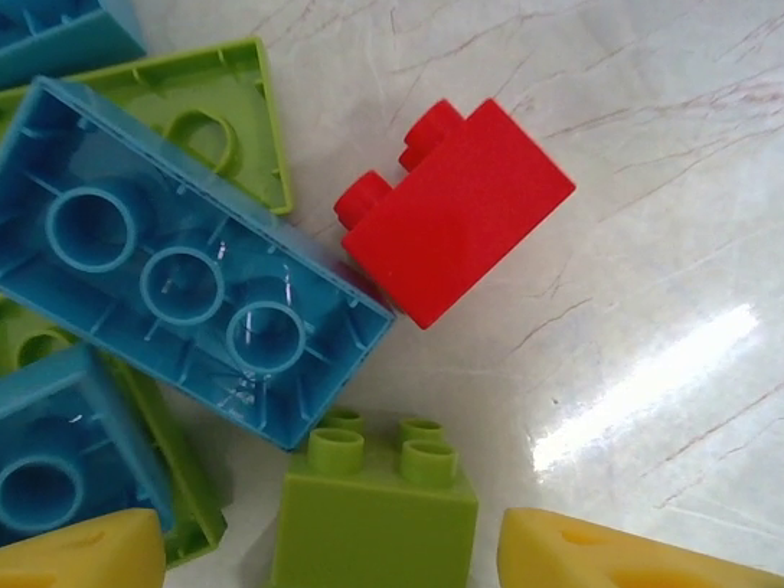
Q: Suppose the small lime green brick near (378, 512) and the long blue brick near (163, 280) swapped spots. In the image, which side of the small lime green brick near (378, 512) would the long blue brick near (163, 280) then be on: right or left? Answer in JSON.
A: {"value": "right"}
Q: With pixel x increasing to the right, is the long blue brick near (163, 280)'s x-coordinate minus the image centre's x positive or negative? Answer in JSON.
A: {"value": "negative"}
